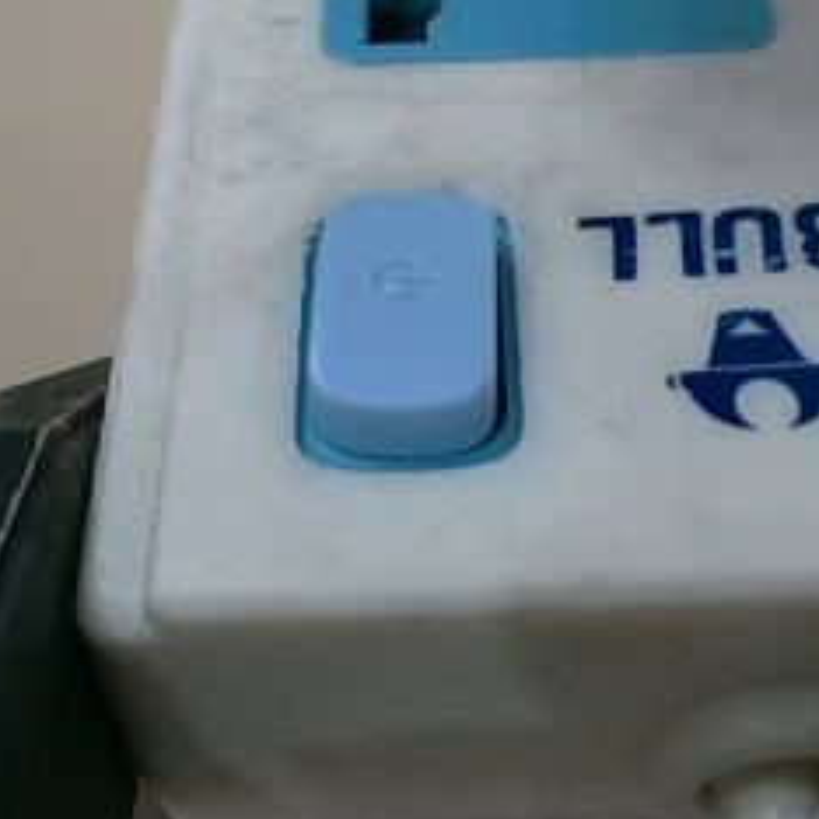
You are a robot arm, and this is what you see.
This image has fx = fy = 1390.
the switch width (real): 1.1 cm
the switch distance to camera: 7.6 cm
